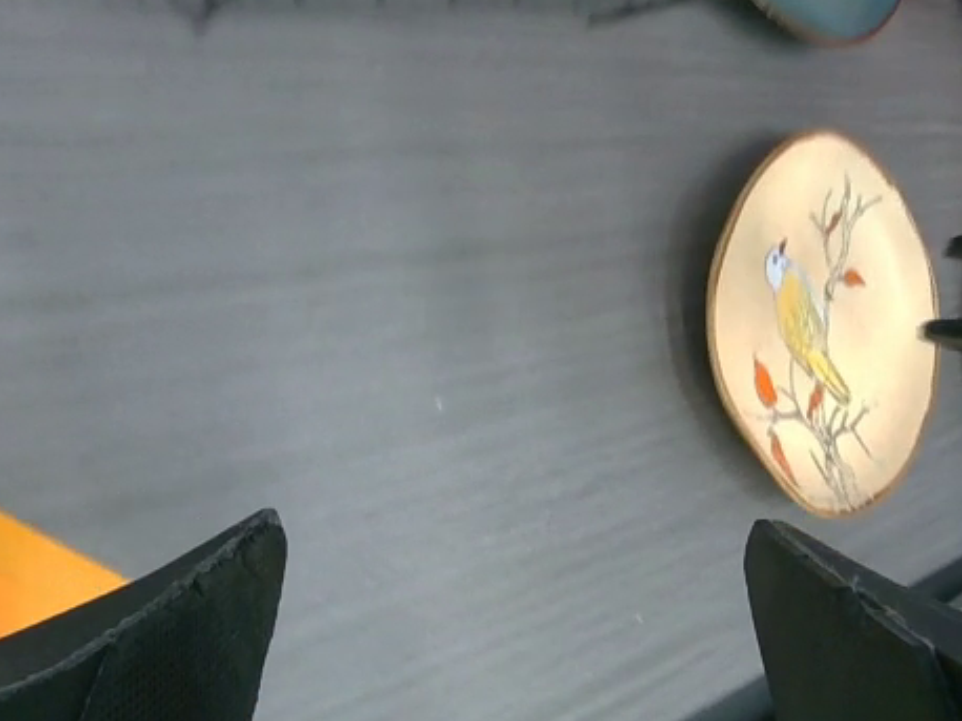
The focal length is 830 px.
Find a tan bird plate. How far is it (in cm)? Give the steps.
Pixel: (820, 301)
Endpoints: (822, 133), (822, 513)
Apparent size = 513 - 133 = 380 px
Actual size ≈ 19.8 cm
Distance from the camera = focal length * actual size / apparent size = 830 * 19.8 / 380 = 43.2 cm
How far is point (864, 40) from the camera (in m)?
0.451
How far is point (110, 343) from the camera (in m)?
0.251
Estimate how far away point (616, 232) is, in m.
0.375
